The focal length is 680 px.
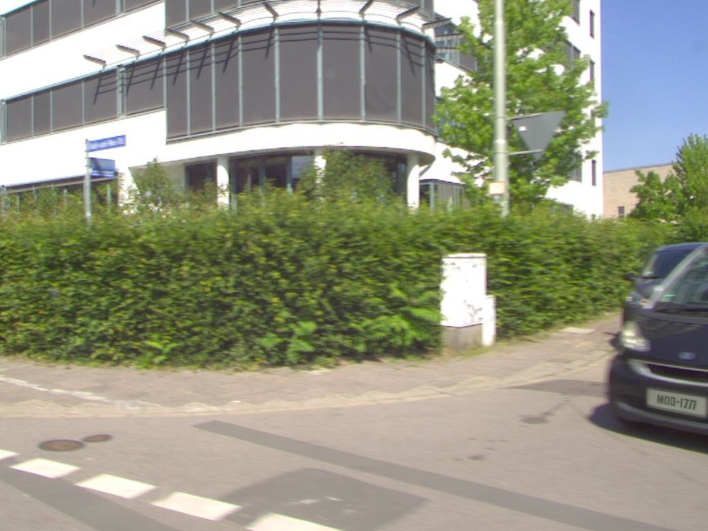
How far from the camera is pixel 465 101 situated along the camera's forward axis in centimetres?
1664

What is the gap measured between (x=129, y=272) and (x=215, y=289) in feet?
3.87

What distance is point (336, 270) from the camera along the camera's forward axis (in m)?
8.72

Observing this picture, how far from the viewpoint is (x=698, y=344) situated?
533 cm

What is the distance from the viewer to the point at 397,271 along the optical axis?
928 centimetres

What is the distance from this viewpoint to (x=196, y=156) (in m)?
18.8

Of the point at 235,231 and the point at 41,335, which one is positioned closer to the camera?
the point at 235,231

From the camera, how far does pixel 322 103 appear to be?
57.0 feet

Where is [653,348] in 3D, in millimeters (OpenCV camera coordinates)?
(2298, 614, 5671)

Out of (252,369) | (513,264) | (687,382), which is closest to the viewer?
(687,382)

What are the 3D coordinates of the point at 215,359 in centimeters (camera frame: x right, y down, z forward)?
(-178, 116, 859)

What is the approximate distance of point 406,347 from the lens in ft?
30.6

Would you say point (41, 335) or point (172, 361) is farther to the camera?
point (41, 335)

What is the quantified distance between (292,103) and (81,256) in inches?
381

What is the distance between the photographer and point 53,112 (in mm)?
22424

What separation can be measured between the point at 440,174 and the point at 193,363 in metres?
19.5

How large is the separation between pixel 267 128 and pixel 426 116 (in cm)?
450

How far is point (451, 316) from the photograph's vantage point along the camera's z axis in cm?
983

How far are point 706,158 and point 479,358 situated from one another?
2627 inches

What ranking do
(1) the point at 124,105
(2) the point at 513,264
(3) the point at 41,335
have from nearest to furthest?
(3) the point at 41,335
(2) the point at 513,264
(1) the point at 124,105

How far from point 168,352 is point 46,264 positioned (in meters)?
2.27

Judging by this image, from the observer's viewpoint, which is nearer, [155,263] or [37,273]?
[155,263]

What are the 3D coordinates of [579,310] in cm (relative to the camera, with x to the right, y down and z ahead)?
(368, 71, 1194)
